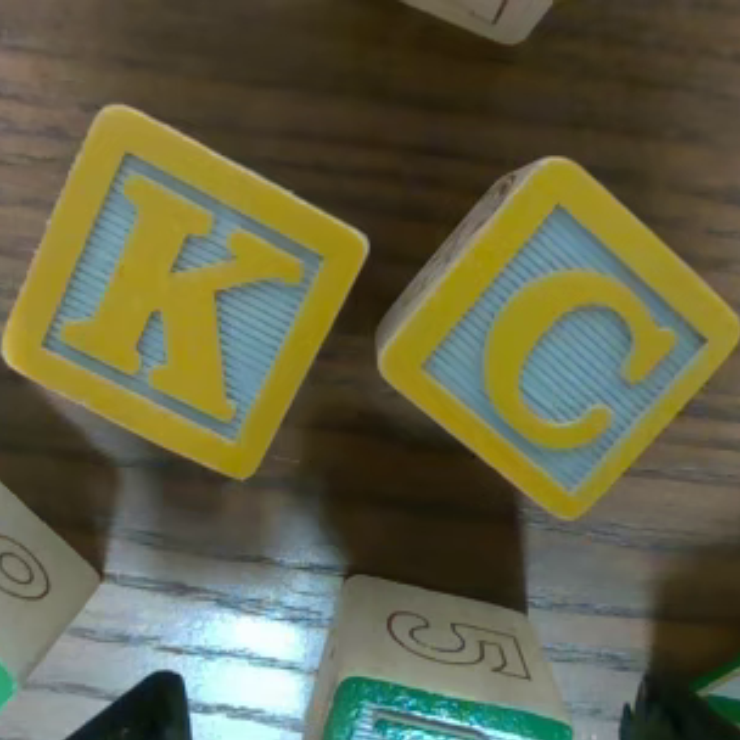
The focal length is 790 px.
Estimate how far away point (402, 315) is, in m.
0.087
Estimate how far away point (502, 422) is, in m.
0.086
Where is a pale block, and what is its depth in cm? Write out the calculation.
Pixel: (556, 337)
Opposite edges: (460, 440), (649, 230)
Span in pixels = √((649 − 460)² + (440 − 230)²) = 283 px
Actual span ≈ 3.0 cm
Distance = focal length × actual span ÷ span in pixels = 790 × 3.0 ÷ 283 = 8.4 cm
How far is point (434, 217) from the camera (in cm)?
11.0
